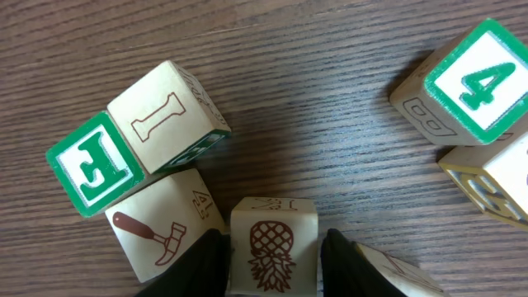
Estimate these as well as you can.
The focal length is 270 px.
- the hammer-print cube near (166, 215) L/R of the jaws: left
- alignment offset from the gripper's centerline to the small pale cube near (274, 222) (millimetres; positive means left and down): (-4, -14)
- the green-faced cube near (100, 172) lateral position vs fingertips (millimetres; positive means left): 59
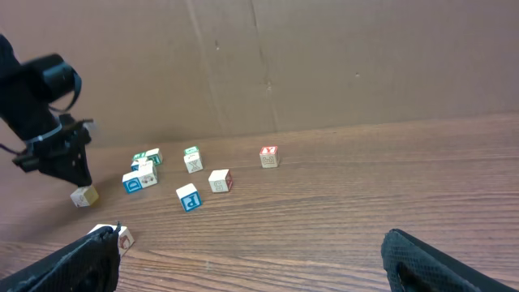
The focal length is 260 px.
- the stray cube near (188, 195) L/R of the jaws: left
